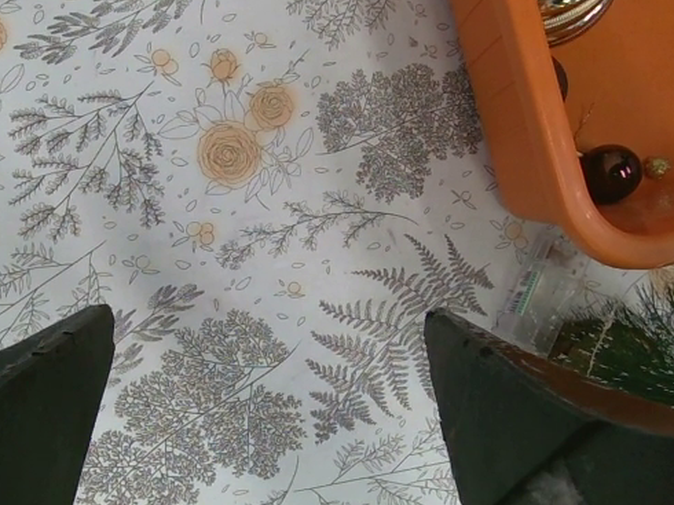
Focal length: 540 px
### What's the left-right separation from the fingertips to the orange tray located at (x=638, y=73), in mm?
259mm to the right

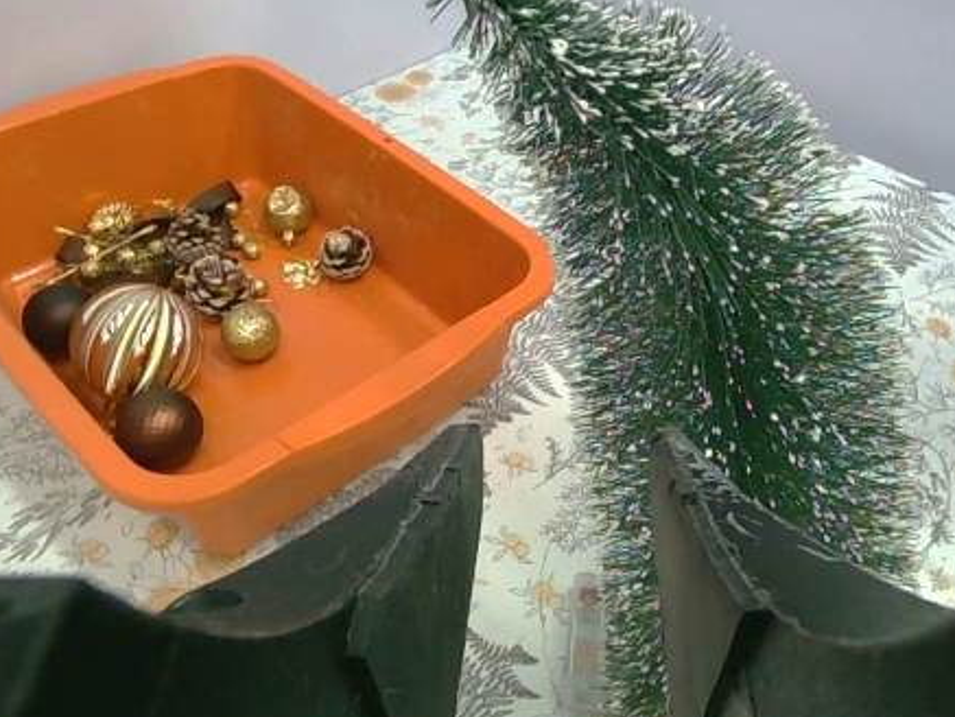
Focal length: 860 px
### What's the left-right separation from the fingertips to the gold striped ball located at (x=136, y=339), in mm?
260mm to the left

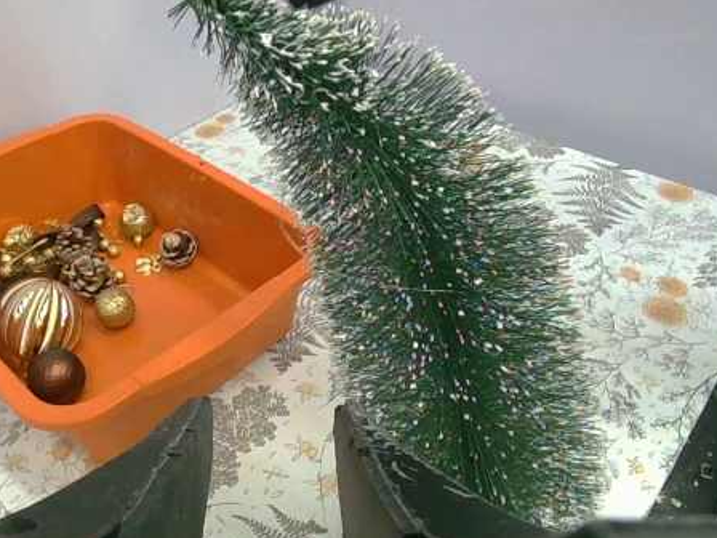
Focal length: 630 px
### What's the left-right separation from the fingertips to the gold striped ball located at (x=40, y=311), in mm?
205mm to the left

